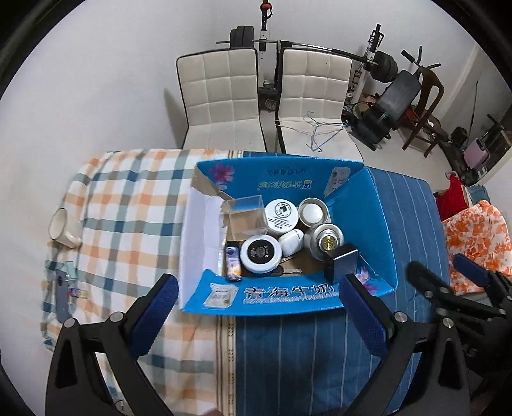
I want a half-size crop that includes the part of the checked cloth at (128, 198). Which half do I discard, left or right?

right

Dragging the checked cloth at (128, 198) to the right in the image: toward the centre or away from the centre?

toward the centre

